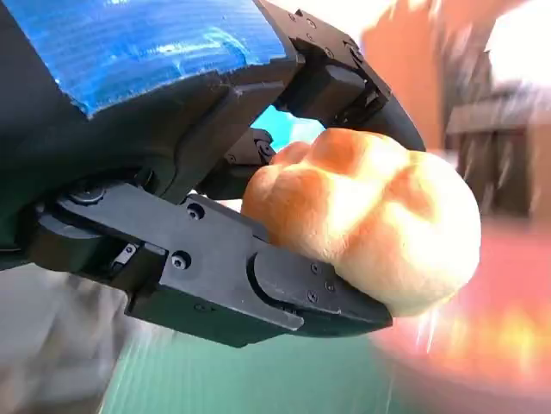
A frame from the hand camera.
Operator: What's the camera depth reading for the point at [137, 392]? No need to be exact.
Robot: about 31 centimetres
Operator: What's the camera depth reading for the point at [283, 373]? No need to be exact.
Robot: about 30 centimetres
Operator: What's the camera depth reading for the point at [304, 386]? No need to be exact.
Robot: about 28 centimetres
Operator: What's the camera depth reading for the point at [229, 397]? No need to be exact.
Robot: about 28 centimetres
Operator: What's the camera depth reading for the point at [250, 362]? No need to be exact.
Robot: about 32 centimetres
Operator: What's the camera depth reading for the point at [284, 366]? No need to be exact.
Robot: about 31 centimetres
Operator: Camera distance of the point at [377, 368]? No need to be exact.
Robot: about 29 centimetres
